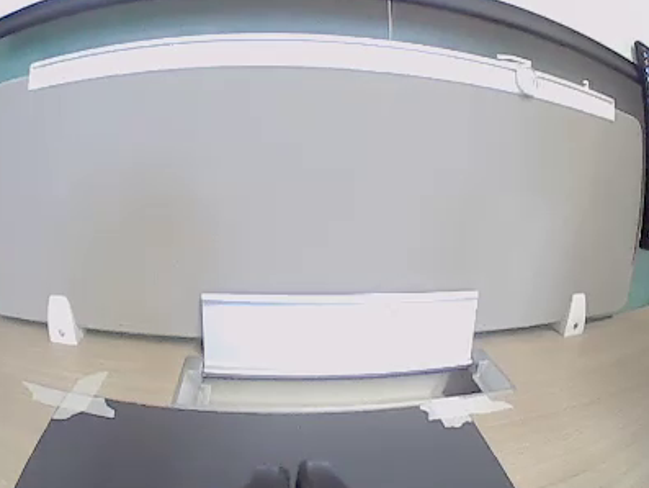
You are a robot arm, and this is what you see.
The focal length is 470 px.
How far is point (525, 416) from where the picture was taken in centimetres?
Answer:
37.7 centimetres.
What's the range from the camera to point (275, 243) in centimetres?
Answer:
49.3 centimetres.
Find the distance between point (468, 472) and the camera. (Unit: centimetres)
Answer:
30.5 centimetres.
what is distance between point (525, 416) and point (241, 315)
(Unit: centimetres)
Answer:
32.8 centimetres.
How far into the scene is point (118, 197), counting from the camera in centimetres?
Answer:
46.2 centimetres.
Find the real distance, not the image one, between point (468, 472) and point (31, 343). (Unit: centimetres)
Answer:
51.7 centimetres.
